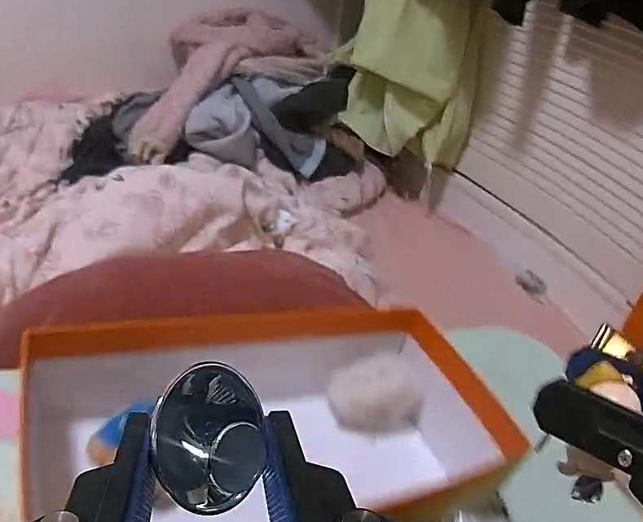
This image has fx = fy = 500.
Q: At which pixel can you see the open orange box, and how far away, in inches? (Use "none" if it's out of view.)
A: (x=469, y=389), 11.1 inches
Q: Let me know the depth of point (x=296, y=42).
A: about 50.6 inches
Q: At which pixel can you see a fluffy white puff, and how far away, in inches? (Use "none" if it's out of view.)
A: (x=373, y=396), 11.6 inches
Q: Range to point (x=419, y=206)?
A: about 46.8 inches
